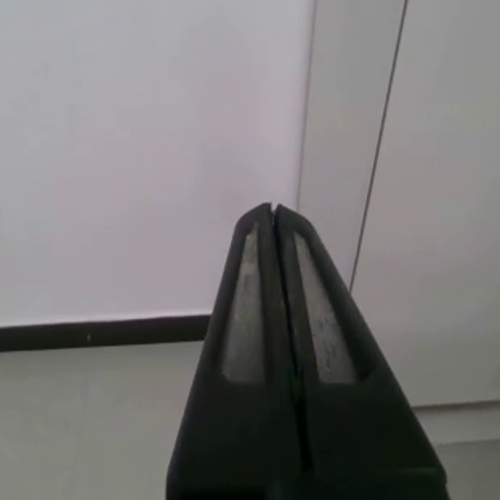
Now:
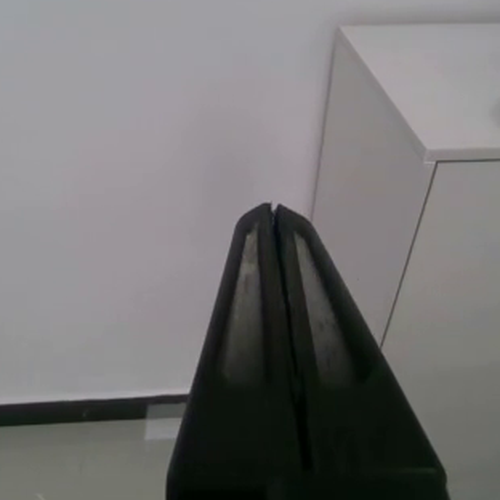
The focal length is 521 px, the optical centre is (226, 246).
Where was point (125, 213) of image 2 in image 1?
[125, 112]
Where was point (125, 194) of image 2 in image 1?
[125, 91]
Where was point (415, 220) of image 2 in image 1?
[397, 34]
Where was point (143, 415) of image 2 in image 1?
[145, 340]
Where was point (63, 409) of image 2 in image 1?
[68, 331]
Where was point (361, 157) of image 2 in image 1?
[348, 16]
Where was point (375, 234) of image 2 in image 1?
[363, 81]
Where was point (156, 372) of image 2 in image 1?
[158, 295]
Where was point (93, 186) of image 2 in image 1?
[94, 82]
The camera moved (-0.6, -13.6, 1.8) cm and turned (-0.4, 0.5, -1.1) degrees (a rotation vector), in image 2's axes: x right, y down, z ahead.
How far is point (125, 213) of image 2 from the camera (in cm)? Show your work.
Match in image 1: (125, 112)
Lens distortion: small
Corrected for the turn = (125, 112) rotated by (0.4, -0.5, 1.1) degrees = (123, 106)
Parallax in y = 106 − 213 = -107 px
Pixels from centre = 106 − 246 = -140 px
Depth = (focal length × move down − pixels from centre × move ahead) ÷ parallax = (521 × (-13.6) − (-140) × 1.8) ÷ (-107) = (-7085.6 − (-252)) ÷ (-107) = -6833.6 ÷ (-107) = 63.9 cm
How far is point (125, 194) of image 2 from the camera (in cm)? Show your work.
Match in image 1: (125, 91)
Lens distortion: small
Corrected for the turn = (125, 91) rotated by (0.4, -0.5, 1.1) degrees = (123, 85)
Parallax in y = 85 − 194 = -109 px
Pixels from centre = 85 − 246 = -161 px
Depth = (focal length × move down − pixels from centre × move ahead) ÷ parallax = (521 × (-13.6) − (-161) × 1.8) ÷ (-109) = (-7085.6 − (-289.8)) ÷ (-109) = -6795.8 ÷ (-109) = 62.3 cm
